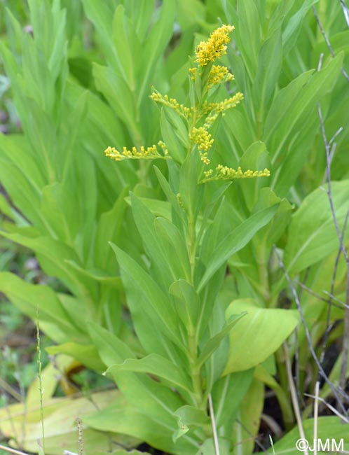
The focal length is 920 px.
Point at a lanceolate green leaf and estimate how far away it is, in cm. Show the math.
Location: (150, 294)
Edge pixels: (112, 243), (181, 344)
Apparent size = sqrt((181 - 112)^2 + (344 - 243)^2) = 122 px
Physical size ≈ 9.1 cm
Depth = focal length * physical size / apparent size = 920 * 9.1 / 122 = 68.6 cm
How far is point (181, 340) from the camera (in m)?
0.702
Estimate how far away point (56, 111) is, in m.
0.800
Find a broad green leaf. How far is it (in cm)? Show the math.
Location: (141, 428)
Edge pixels: (90, 414), (198, 447)
Apparent size = sqrt((198 - 90)^2 + (447 - 414)^2) = 113 px
Physical size ≈ 9.4 cm
Depth = focal length * physical size / apparent size = 920 * 9.4 / 113 = 76.5 cm
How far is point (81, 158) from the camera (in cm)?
83.4
